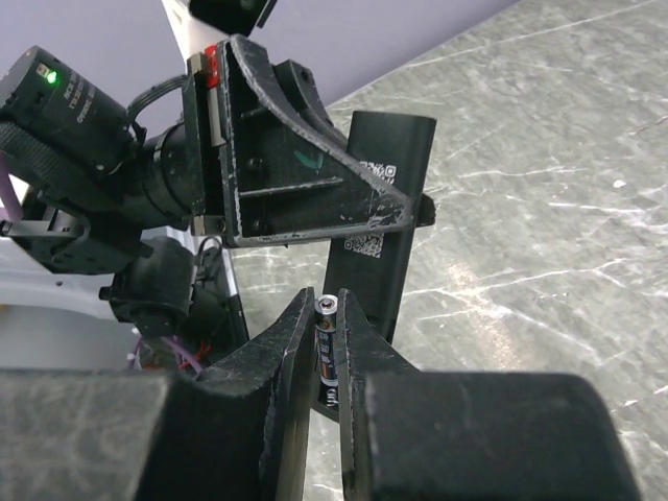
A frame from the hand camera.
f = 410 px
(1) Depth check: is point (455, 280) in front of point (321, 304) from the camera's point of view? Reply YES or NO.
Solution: NO.
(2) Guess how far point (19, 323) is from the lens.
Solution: 59.9 cm.
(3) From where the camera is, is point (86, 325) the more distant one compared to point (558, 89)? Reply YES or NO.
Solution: YES.
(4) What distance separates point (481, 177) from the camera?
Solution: 47.5 cm.
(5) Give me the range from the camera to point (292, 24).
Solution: 54.8 cm.
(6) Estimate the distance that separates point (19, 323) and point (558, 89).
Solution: 80.8 cm.
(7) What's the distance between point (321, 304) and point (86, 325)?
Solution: 57.3 cm.
